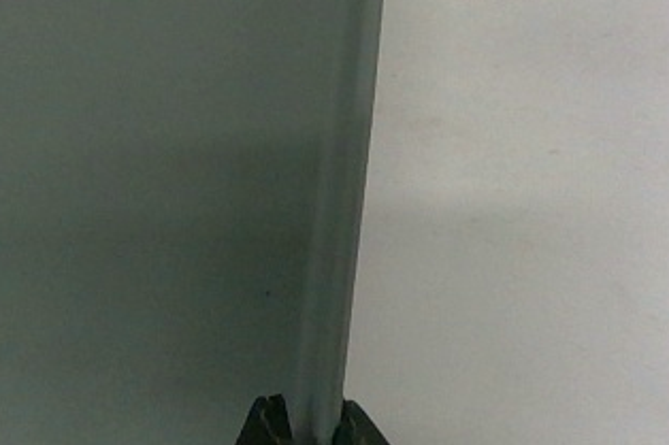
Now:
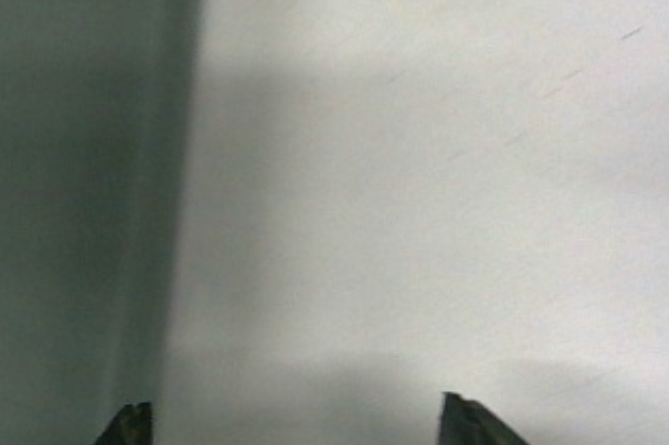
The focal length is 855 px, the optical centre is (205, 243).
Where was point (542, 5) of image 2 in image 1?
[534, 137]
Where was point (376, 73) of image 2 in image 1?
[415, 183]
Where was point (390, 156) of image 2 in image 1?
[423, 239]
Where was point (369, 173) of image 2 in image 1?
[408, 251]
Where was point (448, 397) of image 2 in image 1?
on the gripper
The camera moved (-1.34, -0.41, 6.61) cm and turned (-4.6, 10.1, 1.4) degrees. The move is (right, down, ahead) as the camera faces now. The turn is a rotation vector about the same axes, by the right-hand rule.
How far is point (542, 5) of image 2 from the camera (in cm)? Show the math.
In image 1: (534, 137)
Lens distortion: small
Without the rotation = (534, 137) rotated by (4.6, -10.1, -1.4) degrees = (370, 67)
Shift in x = 370 - 542 = -172 px
Pixels from centre = 370 - 205 = 165 px
Depth = (focal length · move right - pixels from centre · move ahead) / shift = (855 · (-1.34) - 165 · 6.61) / (-172) = (-1145.7 - 1090.65) / (-172) = -2236.35 / (-172) = 13.0 cm
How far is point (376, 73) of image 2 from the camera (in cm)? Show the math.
In image 1: (415, 183)
Lens distortion: small
Without the rotation = (415, 183) rotated by (4.6, -10.1, -1.4) degrees = (259, 113)
Shift in x = 259 - 376 = -117 px
Pixels from centre = 259 - 205 = 54 px
Depth = (focal length · move right - pixels from centre · move ahead) / shift = (855 · (-1.34) - 54 · 6.61) / (-117) = (-1145.7 - 356.94) / (-117) = -1502.64 / (-117) = 12.8 cm
